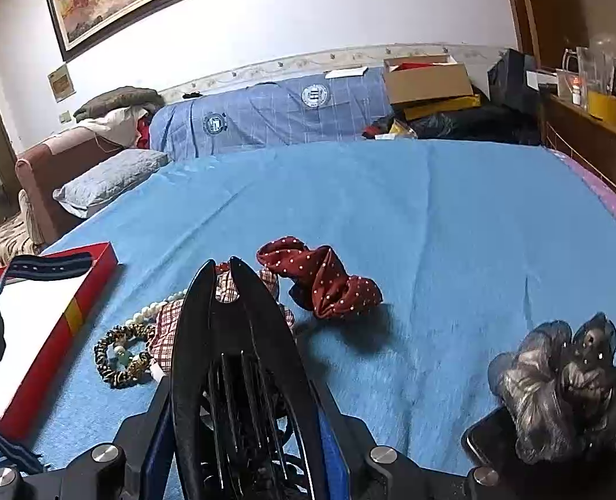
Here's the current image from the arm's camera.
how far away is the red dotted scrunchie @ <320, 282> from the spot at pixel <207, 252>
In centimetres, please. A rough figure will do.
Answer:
approx. 20 cm
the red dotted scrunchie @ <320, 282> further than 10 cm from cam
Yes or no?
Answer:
yes
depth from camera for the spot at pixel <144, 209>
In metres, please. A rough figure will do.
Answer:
approx. 0.55 m
